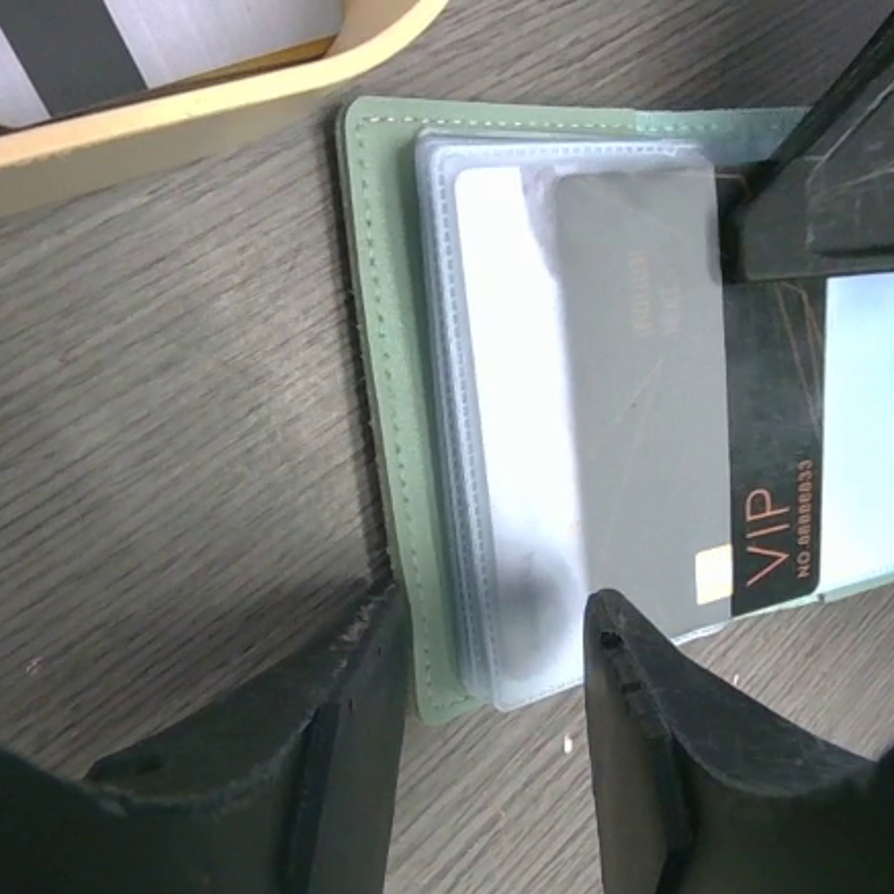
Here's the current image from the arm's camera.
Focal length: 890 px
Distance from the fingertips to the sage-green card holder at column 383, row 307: 52 millimetres.
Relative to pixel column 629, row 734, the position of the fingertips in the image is higher.
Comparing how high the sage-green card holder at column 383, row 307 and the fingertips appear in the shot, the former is higher.
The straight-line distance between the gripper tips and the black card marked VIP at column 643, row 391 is 46 millimetres.
